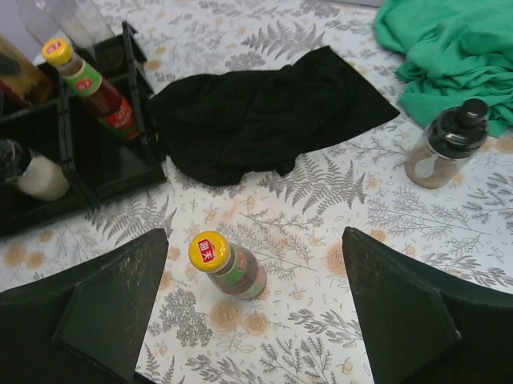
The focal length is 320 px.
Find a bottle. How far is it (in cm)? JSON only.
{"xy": [457, 134], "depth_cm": 34.1}
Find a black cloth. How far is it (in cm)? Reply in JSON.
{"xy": [232, 124], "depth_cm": 45.5}
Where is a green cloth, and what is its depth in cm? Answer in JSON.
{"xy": [454, 42], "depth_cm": 45.1}
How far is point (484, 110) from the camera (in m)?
0.32
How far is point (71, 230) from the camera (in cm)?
49.5
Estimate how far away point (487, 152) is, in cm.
44.5
